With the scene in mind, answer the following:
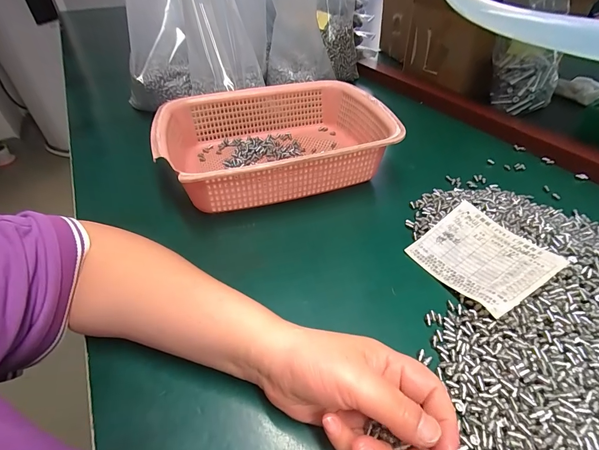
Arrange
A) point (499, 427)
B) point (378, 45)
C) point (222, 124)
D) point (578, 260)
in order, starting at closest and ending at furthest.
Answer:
point (499, 427)
point (578, 260)
point (222, 124)
point (378, 45)

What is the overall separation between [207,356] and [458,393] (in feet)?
0.61

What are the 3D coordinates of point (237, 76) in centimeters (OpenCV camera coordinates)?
(-10.2, -24.4, 53.5)

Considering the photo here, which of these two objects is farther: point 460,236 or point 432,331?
point 460,236

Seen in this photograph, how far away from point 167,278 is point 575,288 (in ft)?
1.16

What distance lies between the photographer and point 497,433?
219 millimetres

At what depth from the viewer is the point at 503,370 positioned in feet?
0.81

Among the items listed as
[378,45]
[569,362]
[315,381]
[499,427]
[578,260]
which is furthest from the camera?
[378,45]

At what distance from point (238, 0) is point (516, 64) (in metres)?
0.49

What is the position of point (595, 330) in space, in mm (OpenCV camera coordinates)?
(250, 89, 275)

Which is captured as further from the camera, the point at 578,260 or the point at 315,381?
the point at 578,260

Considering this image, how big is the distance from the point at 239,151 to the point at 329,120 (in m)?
0.16

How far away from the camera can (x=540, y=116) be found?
58.8 cm

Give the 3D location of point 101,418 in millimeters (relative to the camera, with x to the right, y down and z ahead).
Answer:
(-142, 139, 234)

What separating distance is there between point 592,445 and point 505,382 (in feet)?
0.18

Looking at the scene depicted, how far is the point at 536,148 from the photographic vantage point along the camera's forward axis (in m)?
0.48

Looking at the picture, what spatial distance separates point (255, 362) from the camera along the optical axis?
21.6 cm

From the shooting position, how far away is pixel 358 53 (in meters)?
0.79

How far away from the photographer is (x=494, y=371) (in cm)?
24.6

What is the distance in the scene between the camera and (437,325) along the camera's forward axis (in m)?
0.28

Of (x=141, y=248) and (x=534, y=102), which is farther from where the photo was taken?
(x=534, y=102)

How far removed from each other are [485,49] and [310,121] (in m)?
0.32

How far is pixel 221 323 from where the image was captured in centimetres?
22.6
